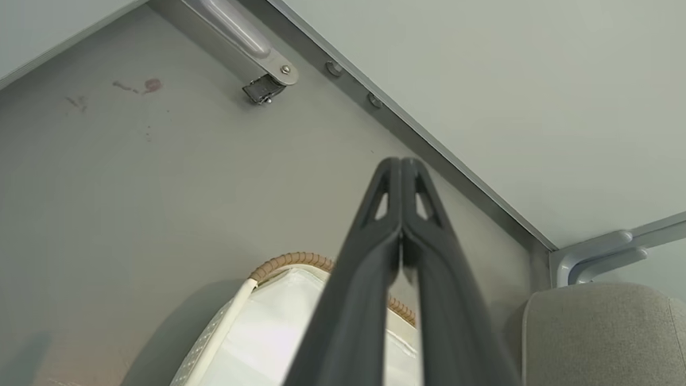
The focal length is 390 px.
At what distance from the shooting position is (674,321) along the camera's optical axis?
48.3cm

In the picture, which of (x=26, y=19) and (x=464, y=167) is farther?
(x=464, y=167)

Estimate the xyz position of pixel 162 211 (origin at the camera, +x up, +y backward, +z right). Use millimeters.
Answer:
(-21, -492, -212)

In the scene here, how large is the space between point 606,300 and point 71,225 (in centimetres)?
69.1

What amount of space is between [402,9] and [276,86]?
228 mm

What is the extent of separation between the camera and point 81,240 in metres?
0.44

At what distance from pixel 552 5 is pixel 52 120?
645 millimetres

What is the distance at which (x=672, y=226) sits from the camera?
28.21 inches

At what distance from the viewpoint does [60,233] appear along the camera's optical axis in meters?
0.43

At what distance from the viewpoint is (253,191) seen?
569 mm

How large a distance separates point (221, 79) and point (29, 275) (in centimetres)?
34.2

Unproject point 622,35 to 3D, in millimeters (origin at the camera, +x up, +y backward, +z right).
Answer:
(223, -484, 397)

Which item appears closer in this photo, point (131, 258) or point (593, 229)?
point (131, 258)

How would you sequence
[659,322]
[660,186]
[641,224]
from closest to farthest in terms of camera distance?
[659,322] → [660,186] → [641,224]

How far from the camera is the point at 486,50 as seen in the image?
57.0cm

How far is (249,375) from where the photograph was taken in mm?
427

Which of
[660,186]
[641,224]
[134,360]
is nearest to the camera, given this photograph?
[134,360]

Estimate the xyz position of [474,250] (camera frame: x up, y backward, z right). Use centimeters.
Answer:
(-12.2, -80.7, 27.8)

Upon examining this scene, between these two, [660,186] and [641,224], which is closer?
[660,186]

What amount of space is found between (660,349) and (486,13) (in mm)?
511

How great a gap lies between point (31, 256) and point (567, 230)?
89.6cm

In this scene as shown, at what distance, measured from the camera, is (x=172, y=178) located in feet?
1.68

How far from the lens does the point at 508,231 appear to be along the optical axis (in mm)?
917
